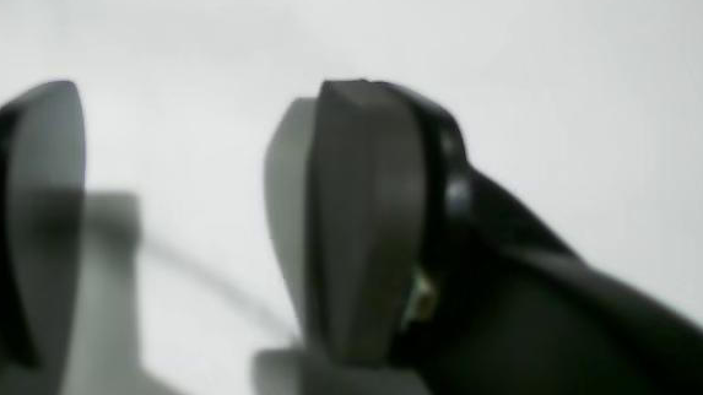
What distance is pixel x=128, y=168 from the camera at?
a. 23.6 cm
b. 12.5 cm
b. 12.5 cm
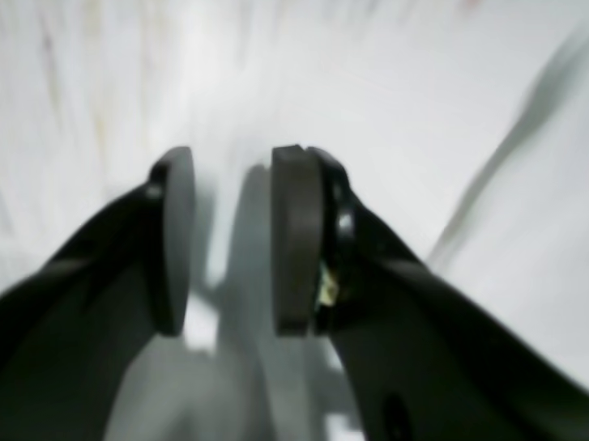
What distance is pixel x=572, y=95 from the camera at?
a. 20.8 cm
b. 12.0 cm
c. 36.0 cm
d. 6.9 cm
a. 20.8 cm
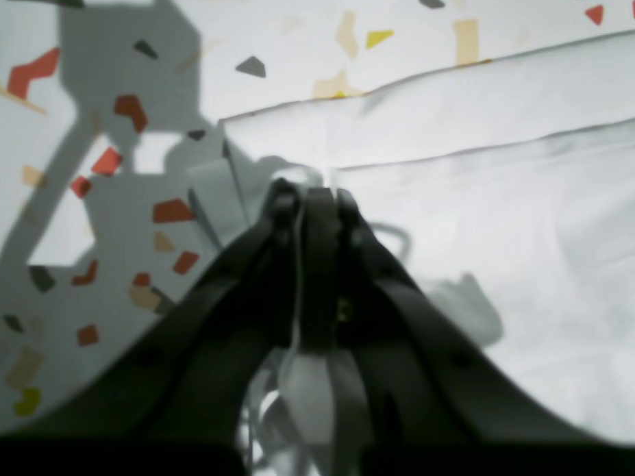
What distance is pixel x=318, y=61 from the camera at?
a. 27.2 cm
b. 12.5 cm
b. 12.5 cm
